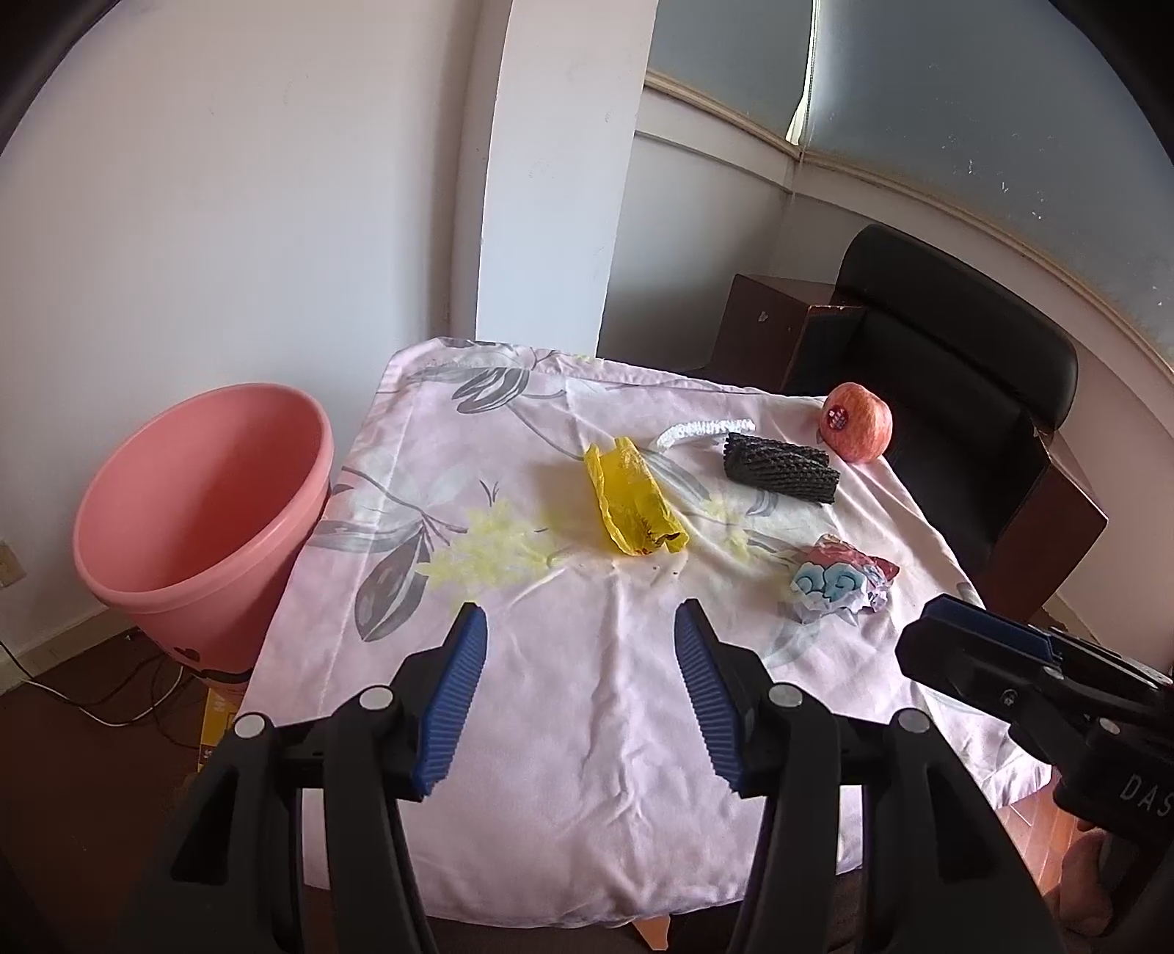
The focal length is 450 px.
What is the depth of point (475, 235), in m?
0.578
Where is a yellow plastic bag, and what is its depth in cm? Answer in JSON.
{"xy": [633, 508], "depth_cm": 28.7}
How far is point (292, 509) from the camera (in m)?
0.208
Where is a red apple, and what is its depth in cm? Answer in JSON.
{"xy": [853, 419], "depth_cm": 37.8}
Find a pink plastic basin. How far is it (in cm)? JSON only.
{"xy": [218, 531], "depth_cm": 32.1}
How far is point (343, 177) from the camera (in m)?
0.460
